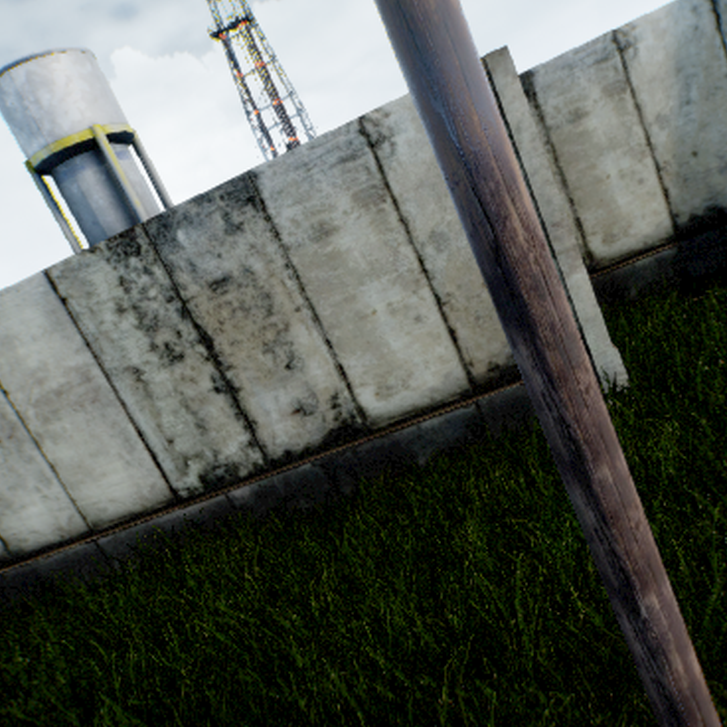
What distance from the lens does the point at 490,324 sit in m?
6.30

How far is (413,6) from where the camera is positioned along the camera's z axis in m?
1.64

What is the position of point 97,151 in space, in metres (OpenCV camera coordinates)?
(-10.17, -8.19, 24.99)

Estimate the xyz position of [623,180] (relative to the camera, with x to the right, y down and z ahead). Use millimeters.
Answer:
(3660, -2569, 8729)

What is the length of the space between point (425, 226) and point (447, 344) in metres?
1.21

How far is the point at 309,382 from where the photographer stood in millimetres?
6772

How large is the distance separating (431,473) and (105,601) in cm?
343

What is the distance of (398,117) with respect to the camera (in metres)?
5.85

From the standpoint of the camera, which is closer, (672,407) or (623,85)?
(672,407)

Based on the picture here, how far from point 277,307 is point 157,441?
2.17 m

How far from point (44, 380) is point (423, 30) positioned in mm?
6773

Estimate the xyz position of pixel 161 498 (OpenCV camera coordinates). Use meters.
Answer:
(-2.34, 1.58, 7.48)

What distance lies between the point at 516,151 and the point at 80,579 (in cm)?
709

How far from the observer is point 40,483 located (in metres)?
7.66

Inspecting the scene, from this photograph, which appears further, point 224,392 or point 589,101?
point 589,101

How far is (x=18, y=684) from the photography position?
5.78 m

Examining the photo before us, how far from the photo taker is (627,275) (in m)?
9.06

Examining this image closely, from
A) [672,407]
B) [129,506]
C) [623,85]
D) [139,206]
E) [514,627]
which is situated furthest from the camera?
[139,206]

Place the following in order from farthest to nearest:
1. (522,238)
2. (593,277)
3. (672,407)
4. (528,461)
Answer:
(593,277), (528,461), (672,407), (522,238)

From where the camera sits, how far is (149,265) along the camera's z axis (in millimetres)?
6644

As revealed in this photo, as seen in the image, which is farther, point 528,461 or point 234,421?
point 234,421

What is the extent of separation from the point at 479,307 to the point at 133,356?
12.3 ft

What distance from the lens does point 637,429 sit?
529 centimetres
